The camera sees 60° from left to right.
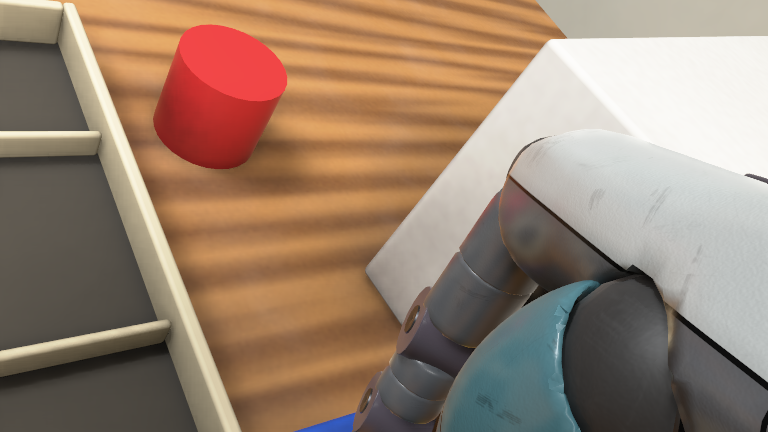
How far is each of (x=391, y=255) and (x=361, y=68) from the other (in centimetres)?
19.7

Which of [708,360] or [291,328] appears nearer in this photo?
[708,360]

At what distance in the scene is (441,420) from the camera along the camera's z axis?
12.1 centimetres

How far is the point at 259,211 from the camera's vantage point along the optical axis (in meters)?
0.348

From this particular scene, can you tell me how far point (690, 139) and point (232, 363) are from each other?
207mm

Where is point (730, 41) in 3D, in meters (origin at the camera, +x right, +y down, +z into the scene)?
(0.205, -0.103, 0.393)

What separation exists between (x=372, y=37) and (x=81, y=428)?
37.5cm

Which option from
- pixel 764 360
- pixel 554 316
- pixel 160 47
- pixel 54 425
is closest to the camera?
pixel 764 360

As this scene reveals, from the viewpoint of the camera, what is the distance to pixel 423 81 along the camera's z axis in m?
0.518

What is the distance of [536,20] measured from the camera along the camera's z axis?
0.723 m

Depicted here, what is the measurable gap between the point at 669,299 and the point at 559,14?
1083mm

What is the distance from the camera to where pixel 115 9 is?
0.394 m

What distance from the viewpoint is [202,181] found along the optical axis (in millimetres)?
342

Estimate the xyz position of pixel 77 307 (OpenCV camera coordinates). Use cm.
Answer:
(-11.9, 3.5, 25.8)

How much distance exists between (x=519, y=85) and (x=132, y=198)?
16.7 centimetres

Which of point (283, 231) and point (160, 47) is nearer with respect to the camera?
point (283, 231)

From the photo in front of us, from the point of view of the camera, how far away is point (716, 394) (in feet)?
0.251

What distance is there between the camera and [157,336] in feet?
0.847

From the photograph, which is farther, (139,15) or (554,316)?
(139,15)

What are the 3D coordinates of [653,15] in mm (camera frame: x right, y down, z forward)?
(392, -291, 968)

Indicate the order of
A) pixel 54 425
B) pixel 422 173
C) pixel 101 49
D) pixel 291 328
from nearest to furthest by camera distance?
1. pixel 54 425
2. pixel 291 328
3. pixel 101 49
4. pixel 422 173

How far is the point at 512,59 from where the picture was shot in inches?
24.68

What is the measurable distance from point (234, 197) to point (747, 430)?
11.78 inches
